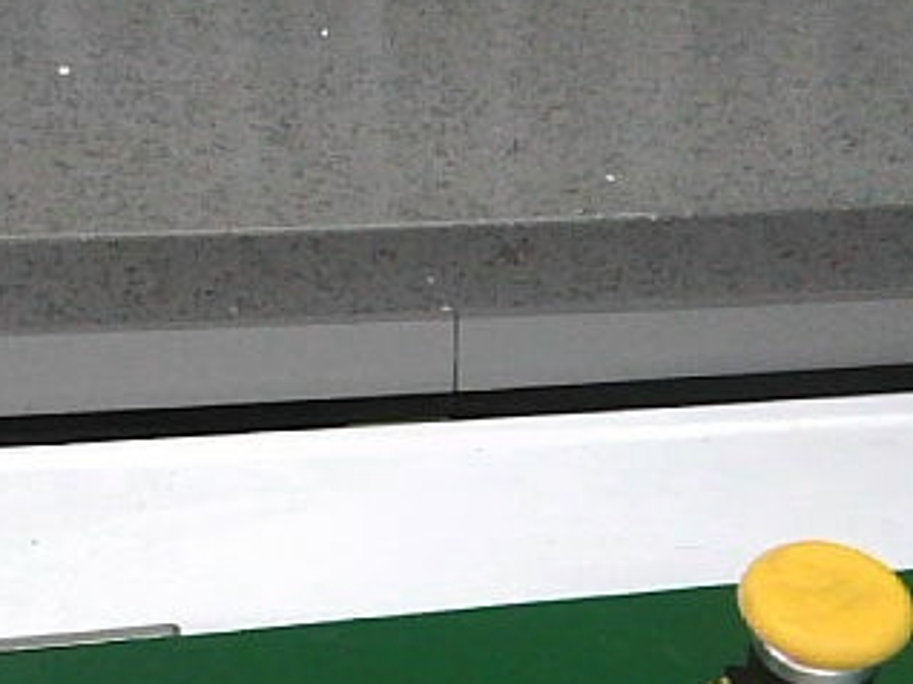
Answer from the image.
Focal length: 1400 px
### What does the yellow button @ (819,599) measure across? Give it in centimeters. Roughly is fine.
approximately 4 centimeters

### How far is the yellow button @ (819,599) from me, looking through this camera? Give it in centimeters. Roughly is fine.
approximately 32 centimeters

